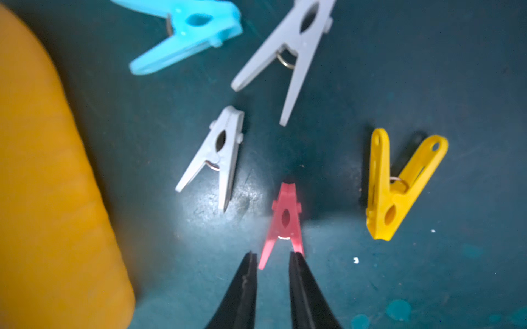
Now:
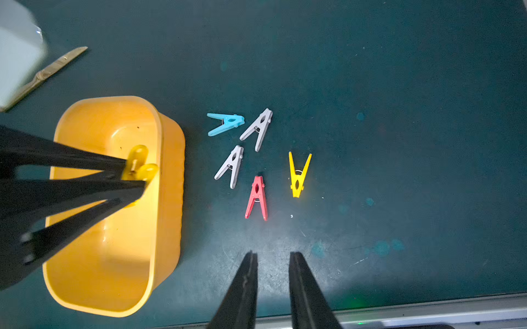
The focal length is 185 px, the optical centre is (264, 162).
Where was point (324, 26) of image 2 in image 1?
out of view
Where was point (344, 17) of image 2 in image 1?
out of view
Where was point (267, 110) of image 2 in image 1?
out of view
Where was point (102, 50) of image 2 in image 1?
out of view
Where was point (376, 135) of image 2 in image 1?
out of view
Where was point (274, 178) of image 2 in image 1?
[323, 189]
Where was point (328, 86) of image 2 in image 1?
out of view
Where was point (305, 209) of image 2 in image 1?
[385, 251]
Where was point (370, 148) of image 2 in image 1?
out of view
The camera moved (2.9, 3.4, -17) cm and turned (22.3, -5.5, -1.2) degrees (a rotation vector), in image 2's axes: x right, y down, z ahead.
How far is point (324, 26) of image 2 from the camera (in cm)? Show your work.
In image 1: out of view, so can't triangulate
Depth ~ 26.7 cm
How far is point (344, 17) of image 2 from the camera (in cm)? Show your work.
In image 1: out of view, so can't triangulate
Depth ~ 26.3 cm
